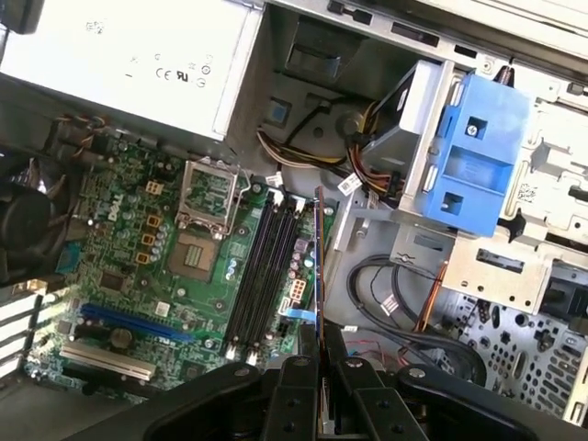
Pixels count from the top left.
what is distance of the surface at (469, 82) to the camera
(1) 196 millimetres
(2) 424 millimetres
1
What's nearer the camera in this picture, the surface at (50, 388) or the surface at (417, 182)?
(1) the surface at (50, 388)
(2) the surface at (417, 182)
2
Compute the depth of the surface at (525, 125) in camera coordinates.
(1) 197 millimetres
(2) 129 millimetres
1
